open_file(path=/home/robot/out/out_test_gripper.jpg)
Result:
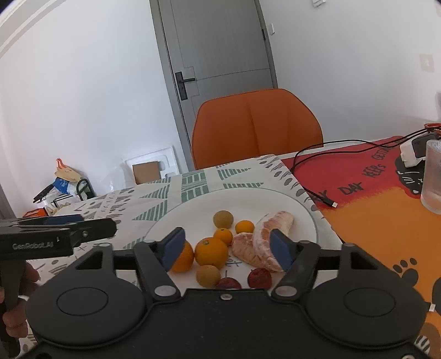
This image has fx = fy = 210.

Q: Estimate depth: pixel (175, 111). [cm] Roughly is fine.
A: roughly 154 cm
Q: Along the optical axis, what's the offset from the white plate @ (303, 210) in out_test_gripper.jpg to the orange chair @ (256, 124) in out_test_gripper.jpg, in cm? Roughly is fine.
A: roughly 52 cm
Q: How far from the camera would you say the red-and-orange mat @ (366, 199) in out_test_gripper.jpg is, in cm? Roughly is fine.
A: roughly 28 cm
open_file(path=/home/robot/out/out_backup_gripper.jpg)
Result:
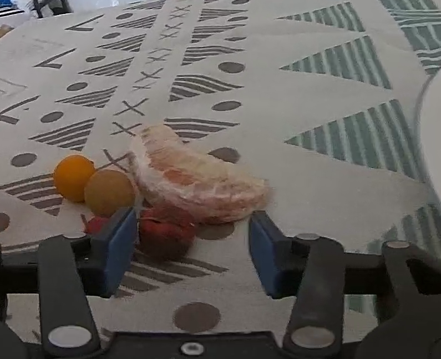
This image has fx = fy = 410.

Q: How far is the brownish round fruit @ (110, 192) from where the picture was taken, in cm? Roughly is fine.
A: roughly 19 cm
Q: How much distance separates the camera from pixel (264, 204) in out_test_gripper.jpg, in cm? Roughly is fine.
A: roughly 28 cm
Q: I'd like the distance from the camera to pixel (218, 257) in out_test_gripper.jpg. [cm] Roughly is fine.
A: roughly 21 cm
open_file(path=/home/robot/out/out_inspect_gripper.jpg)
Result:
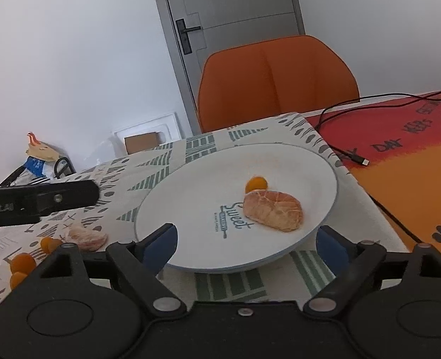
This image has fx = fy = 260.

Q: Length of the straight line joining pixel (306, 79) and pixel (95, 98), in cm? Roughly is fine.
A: roughly 147 cm
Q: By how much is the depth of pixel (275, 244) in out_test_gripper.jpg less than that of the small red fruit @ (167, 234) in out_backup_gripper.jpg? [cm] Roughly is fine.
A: 6 cm
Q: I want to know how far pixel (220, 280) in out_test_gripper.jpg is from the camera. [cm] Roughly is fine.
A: roughly 19 cm
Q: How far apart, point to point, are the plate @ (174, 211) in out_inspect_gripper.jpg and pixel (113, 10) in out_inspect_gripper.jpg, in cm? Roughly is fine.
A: roughly 168 cm
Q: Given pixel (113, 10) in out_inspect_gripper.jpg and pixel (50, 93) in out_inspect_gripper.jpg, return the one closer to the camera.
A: pixel (113, 10) in out_inspect_gripper.jpg
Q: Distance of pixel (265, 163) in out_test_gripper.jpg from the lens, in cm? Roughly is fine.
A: roughly 47 cm
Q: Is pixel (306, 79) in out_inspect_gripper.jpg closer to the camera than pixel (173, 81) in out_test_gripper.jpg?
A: yes
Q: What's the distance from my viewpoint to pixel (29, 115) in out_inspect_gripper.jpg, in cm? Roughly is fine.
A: roughly 163 cm
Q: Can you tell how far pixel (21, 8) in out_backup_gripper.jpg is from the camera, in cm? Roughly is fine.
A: roughly 150 cm
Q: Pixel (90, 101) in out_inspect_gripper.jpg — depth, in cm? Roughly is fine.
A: roughly 164 cm
